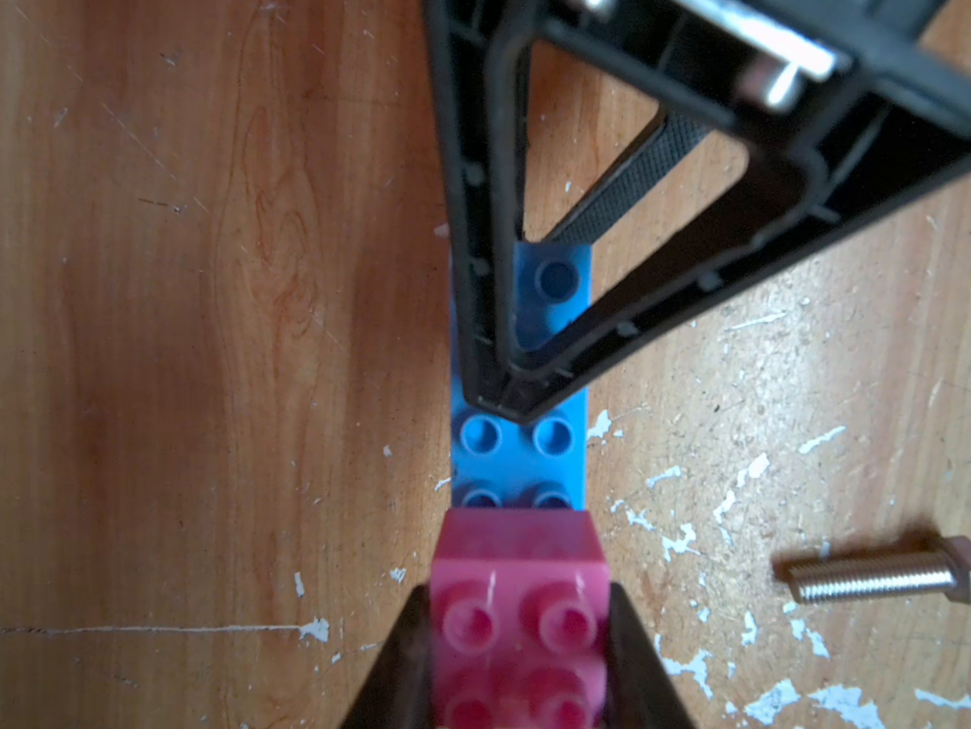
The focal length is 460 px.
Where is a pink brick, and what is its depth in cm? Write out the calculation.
Pixel: (519, 567)
Edges: (434, 623), (606, 626)
Span in the image = sqrt((606 - 434)^2 + (626 - 623)^2) = 172 px
Actual span ≈ 2.8 cm
Distance = focal length * actual span / span in the image = 460 * 2.8 / 172 = 7.5 cm
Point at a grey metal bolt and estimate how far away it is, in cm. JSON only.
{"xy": [953, 569], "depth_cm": 16.9}
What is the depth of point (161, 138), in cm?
17.6
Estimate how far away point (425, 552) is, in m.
0.191
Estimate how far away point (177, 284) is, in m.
0.183
